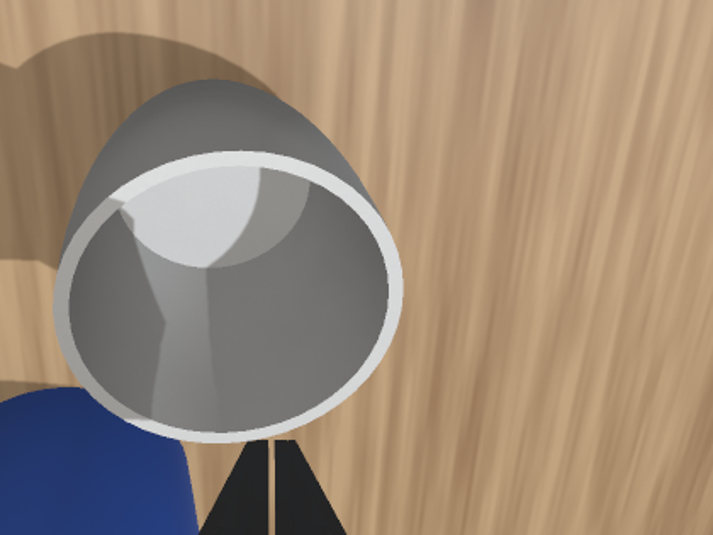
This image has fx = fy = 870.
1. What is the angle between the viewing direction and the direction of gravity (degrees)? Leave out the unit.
34
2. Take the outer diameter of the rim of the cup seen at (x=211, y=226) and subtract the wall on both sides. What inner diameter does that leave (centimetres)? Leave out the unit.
5.5
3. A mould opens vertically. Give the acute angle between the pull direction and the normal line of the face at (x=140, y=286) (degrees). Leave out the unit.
79
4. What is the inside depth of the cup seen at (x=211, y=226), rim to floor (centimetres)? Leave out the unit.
4.9
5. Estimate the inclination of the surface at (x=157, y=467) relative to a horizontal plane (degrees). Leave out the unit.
86
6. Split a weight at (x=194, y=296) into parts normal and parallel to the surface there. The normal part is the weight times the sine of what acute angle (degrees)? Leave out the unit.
12
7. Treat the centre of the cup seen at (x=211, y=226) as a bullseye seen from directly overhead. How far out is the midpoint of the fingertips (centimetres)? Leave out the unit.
1.8
